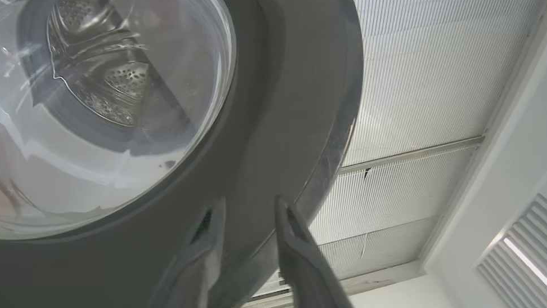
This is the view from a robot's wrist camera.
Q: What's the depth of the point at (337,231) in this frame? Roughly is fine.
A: About 86 inches from the camera.
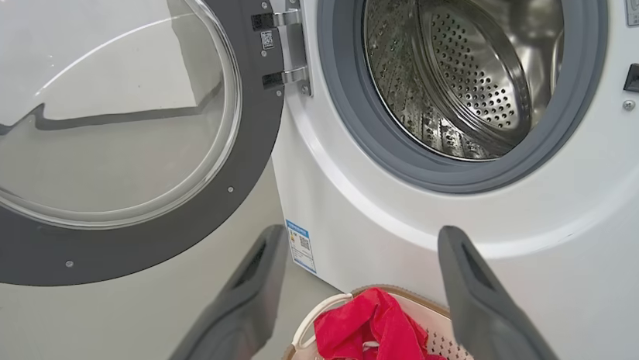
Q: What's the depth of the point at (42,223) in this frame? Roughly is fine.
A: About 16 inches from the camera.
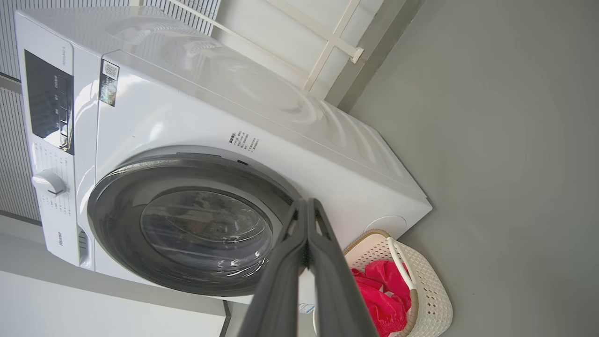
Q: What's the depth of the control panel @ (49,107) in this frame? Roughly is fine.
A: About 13 inches from the camera.
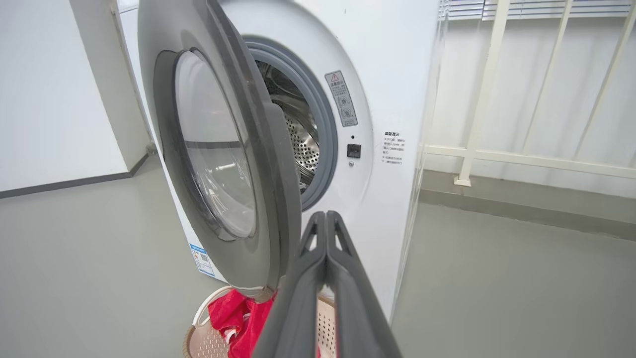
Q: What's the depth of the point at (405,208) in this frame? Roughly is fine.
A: About 14 inches from the camera.
